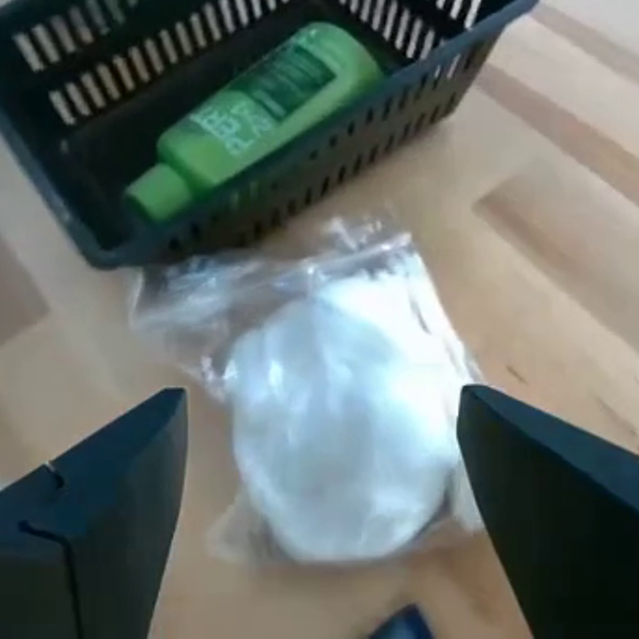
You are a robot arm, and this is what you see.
Q: Should you shift left or right to be lined up with the green bottle at (256,107)? Reply in plain English.
A: Hmm, left.
Q: Do the fingers need to come up or go down in the wrist cam's view to aim at the white soft packet at (332,416)? Reply in plain English.
A: The answer is down.
Q: In this camera frame, is the green bottle at (256,107) above or below where the gripper is pointing, i.e. should it move up or down? Reply in plain English.
A: Up, in the camera frame.
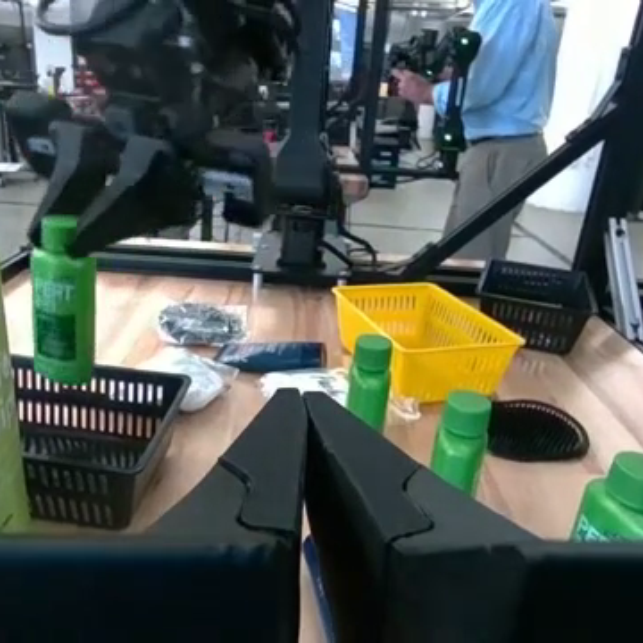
Q: Should you shift left or right to be lined up with the small green bottle at (58,308)? Reply in plain English.
A: Hmm, left.
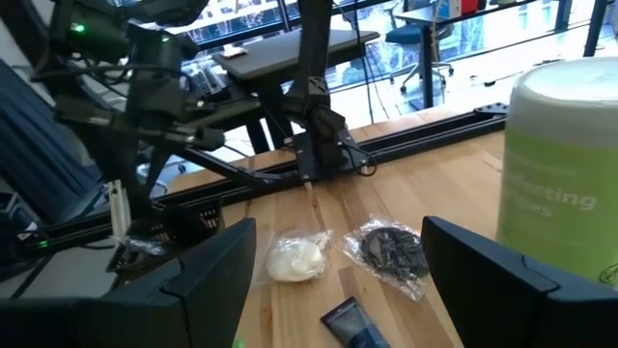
Q: Should you shift left or right to be lined up with the white soft packet at (294,256)? Reply in plain English.
A: Hmm, left.
